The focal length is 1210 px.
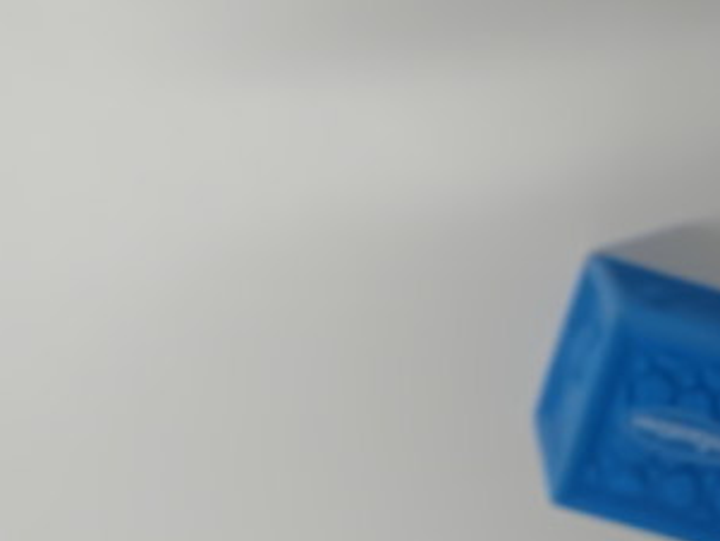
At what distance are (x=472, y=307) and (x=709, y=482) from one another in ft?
0.268

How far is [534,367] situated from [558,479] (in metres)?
0.051

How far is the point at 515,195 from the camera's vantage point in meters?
0.329

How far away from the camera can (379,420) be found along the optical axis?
0.350 m

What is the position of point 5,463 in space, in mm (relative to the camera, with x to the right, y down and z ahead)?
(-101, 55, 363)

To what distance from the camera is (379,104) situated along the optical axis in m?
0.325

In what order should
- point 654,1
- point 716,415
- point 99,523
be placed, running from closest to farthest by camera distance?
point 716,415 < point 654,1 < point 99,523

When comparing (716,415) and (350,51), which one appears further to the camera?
(350,51)

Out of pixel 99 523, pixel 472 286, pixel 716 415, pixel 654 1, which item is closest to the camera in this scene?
pixel 716 415

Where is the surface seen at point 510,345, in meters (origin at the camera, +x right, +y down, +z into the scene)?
(0.043, 0.021, 0.340)

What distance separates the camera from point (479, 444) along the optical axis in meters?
0.349

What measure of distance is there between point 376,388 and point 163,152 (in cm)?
8.9

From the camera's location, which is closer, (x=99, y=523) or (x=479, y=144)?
(x=479, y=144)

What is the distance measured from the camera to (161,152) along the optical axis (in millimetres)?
334

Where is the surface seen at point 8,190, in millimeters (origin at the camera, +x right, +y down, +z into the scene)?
(-95, -22, 340)

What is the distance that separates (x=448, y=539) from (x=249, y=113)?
0.448 feet

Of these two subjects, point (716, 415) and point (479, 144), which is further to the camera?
point (479, 144)

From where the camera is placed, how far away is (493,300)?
33.7 cm

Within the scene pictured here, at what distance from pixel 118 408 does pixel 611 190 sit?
153mm

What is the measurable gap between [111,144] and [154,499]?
0.342ft

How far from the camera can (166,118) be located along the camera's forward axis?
0.331 m

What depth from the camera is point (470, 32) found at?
318mm

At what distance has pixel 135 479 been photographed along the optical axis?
1.184 feet
